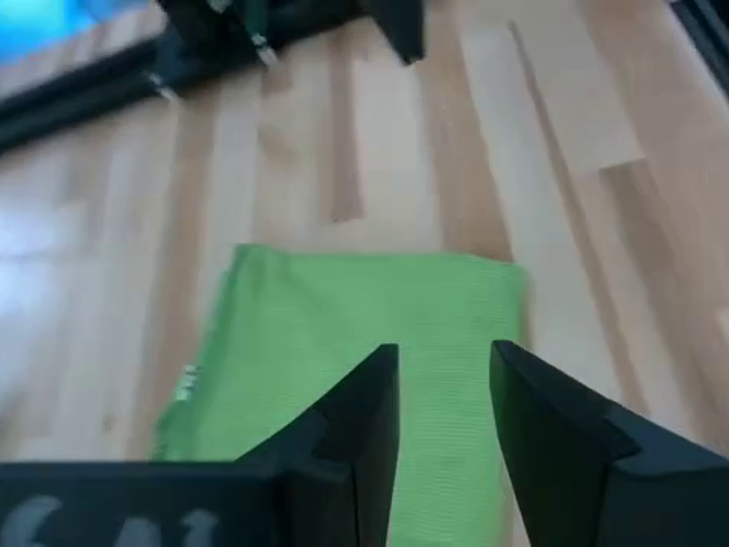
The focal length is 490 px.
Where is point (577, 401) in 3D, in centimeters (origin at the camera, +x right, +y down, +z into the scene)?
(3.2, 1.9, 7.2)

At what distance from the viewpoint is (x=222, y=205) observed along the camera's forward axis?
400mm

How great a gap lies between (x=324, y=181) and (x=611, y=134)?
0.657ft

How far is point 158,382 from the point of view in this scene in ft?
1.11

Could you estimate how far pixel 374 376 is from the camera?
0.280ft

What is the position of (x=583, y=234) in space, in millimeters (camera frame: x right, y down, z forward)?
(128, -23, 278)

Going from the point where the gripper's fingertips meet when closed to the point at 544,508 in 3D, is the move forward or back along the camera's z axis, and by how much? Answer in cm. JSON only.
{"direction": "back", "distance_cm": 3.4}

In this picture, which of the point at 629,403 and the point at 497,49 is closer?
the point at 629,403

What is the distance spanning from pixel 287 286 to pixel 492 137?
0.570 ft

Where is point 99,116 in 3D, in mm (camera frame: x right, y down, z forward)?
(-276, -164, 529)

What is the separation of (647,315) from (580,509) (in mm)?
217

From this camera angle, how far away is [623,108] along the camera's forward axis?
0.31 m

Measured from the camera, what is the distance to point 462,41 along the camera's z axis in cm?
39.3

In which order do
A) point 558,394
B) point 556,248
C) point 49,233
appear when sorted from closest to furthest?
point 558,394 → point 556,248 → point 49,233

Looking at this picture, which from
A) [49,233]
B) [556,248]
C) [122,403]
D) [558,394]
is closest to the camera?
[558,394]

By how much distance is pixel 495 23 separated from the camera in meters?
0.39

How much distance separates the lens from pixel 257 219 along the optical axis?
37.8 centimetres

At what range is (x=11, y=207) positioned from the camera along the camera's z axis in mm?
512

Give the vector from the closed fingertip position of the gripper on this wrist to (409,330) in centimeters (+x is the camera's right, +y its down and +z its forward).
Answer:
(0.9, 1.3, 17.8)

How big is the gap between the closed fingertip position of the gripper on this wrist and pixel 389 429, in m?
0.03

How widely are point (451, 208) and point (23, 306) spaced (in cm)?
36.8

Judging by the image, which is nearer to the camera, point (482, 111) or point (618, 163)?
point (618, 163)

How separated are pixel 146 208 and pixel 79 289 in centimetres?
8.4

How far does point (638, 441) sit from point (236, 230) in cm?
35.1

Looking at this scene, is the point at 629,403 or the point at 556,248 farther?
the point at 556,248

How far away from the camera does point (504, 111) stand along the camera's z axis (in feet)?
1.12

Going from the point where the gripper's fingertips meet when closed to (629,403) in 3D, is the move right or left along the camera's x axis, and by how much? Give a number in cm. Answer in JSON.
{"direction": "right", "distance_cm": 11.1}
